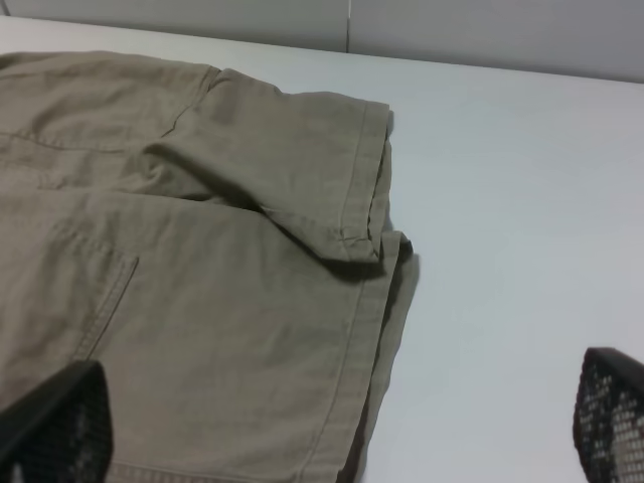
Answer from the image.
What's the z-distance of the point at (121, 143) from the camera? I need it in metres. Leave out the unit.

0.528

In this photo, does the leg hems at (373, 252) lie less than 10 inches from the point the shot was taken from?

nope

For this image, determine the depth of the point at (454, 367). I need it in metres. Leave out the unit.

0.407

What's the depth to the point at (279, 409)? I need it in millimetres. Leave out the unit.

384

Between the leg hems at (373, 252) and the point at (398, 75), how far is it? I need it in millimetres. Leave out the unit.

272

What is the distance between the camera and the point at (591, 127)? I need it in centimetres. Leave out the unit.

58.9

